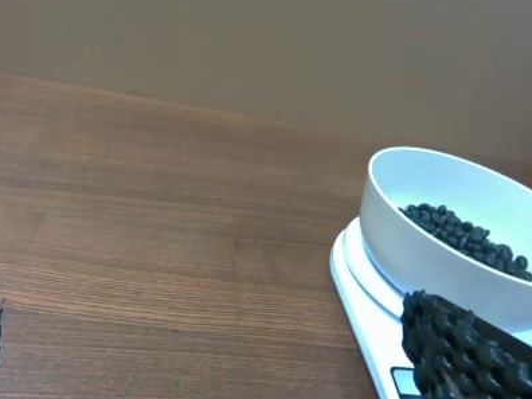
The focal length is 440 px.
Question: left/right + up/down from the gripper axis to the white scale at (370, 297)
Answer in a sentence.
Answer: The in-plane displacement from the gripper axis to the white scale at (370, 297) amounts to 11.8cm to the right and 16.2cm down.

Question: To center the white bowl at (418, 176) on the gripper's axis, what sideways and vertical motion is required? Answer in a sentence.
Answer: The alignment correction needed for the white bowl at (418, 176) in the gripper's frame is 18.5cm to the right and 11.3cm down.

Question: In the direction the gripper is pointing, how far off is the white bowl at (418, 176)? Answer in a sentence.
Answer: Along the gripper's pointing direction, the white bowl lies ahead of the fingertips by 27.3cm.

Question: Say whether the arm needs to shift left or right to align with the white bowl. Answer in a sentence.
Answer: Aligning the TCP with the white bowl requires a shift to the right.

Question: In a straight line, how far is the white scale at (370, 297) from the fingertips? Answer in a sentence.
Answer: The white scale lies roughly 26.5cm from the fingertips.

